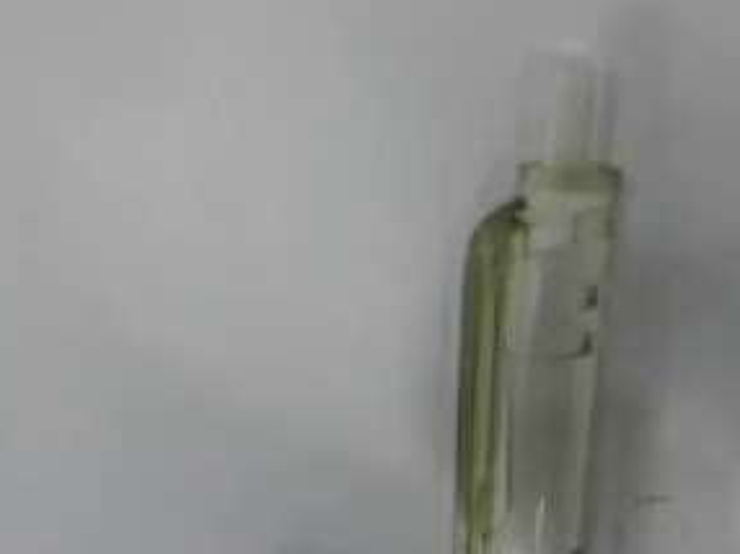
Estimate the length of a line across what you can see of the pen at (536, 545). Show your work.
Actual span ≈ 1.5 cm
Endpoints: (455, 537), (584, 550)
Span in pixels = √((584 - 455)² + (550 - 537)²) = 130 px
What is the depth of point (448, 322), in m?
0.14
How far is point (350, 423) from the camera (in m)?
0.15
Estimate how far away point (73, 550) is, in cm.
15.4
